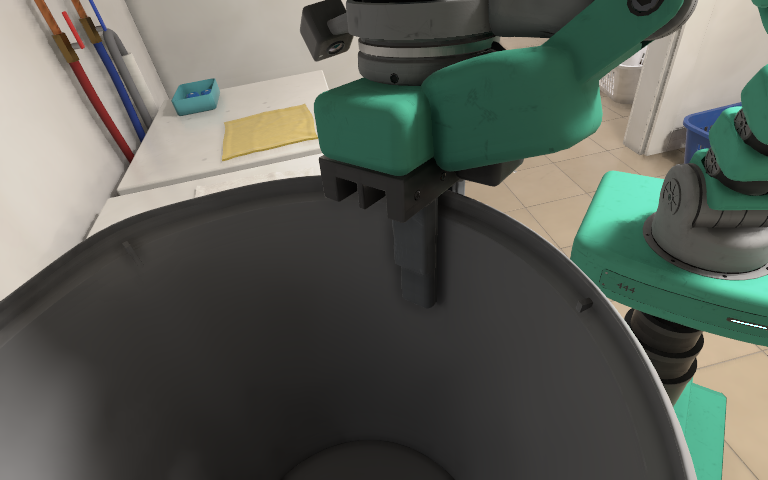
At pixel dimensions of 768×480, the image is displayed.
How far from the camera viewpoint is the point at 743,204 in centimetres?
58.4

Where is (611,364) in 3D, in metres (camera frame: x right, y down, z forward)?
(0.080, 0.044, 0.150)

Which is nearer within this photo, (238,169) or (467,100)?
(467,100)

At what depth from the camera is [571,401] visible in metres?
0.18

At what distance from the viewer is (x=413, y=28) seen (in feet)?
0.51

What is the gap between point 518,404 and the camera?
233mm

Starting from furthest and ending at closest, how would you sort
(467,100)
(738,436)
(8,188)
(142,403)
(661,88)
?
1. (661,88)
2. (738,436)
3. (8,188)
4. (142,403)
5. (467,100)

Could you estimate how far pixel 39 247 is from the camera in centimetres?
79.2

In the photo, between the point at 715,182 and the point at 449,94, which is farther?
the point at 715,182

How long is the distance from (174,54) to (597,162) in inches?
84.16

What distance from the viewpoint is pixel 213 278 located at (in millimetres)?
270

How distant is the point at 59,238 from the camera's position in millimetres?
853

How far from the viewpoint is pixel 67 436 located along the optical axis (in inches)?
8.71

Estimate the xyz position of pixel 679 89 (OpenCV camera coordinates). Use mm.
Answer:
(1470, -749, 2121)

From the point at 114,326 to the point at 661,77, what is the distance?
2553 mm

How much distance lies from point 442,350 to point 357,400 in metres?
0.12

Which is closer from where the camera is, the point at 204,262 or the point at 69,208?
the point at 204,262

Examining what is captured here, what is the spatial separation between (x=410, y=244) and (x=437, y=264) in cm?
2.7

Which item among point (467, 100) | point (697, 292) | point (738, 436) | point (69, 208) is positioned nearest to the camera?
point (467, 100)

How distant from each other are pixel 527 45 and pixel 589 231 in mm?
3917

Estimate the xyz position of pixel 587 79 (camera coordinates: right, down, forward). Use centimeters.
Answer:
(6.9, -5.4, 14.4)

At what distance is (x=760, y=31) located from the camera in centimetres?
202.8

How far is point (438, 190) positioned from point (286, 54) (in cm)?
171.2
